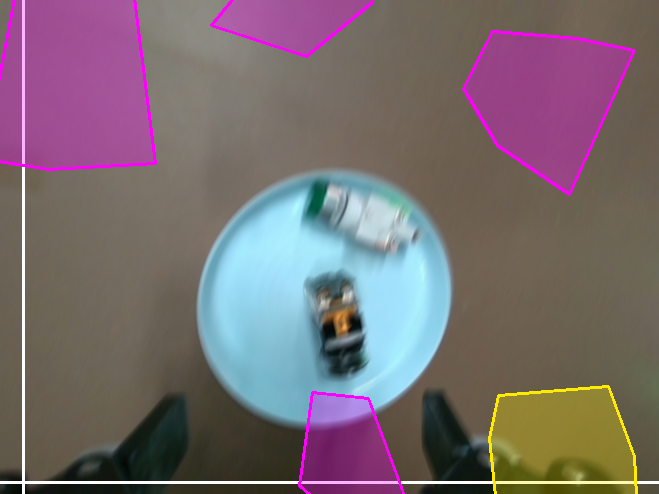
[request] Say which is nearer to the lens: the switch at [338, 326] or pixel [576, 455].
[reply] The switch at [338, 326]
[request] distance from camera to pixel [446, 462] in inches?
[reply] ~4.6in
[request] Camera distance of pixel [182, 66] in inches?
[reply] ~9.9in
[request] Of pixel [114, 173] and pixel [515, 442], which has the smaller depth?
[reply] Pixel [114, 173]
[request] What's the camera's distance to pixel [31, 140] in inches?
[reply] ~9.3in
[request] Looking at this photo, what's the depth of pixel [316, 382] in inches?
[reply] ~11.9in
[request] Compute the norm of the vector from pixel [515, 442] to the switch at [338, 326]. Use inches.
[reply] ~9.1in
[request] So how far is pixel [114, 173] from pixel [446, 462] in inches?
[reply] ~9.6in
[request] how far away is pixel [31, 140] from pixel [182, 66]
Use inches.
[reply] ~3.9in
